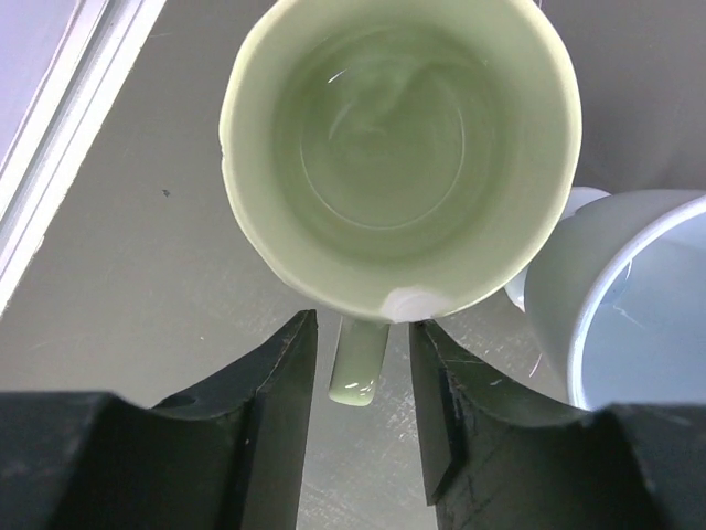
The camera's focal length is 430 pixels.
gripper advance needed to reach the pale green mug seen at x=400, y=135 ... 5 cm
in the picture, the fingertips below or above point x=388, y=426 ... above
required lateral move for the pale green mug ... right
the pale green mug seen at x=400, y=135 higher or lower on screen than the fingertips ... higher
